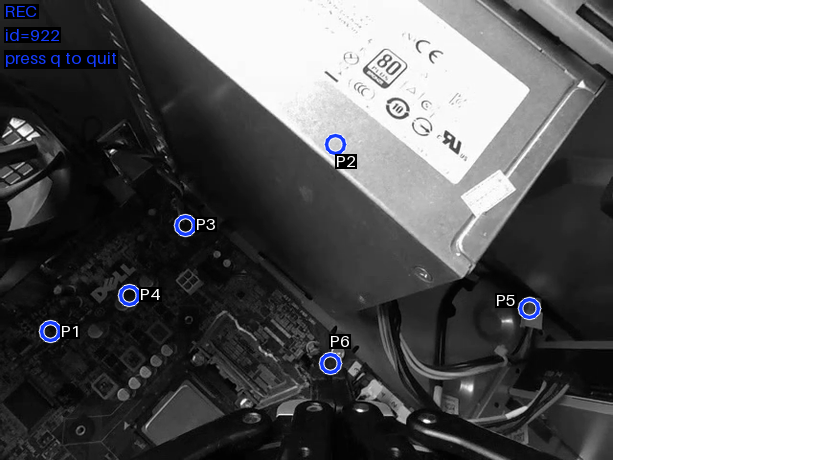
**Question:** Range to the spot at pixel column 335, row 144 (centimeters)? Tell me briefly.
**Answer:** Approximately 9.7 cm.

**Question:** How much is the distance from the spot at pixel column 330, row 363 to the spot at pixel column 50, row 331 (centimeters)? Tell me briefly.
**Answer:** ~15.5 cm

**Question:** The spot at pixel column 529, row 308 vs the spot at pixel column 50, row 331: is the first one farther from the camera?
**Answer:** Yep.

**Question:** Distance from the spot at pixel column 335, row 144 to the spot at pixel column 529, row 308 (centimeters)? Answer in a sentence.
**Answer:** I get 21.0 cm.

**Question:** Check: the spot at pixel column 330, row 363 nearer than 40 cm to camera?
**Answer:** Yep.

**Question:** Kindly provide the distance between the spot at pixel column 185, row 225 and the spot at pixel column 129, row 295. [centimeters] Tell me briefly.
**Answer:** Roughly 5.1 cm.

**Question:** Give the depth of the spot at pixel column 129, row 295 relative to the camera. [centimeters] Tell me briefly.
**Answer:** Somewhere near 21.4 cm.

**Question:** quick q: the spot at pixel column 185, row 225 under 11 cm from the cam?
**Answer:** Nope.

